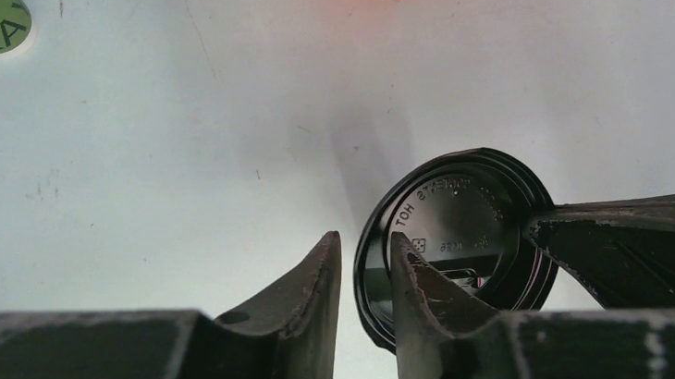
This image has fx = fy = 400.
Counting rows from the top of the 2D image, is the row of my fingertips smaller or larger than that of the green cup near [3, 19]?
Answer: larger
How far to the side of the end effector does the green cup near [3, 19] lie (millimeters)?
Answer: left by 305
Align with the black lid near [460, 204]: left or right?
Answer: right
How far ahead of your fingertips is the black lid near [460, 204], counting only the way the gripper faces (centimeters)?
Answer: 2.3
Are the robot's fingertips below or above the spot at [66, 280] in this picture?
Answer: above
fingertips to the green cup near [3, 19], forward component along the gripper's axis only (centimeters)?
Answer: 24.5
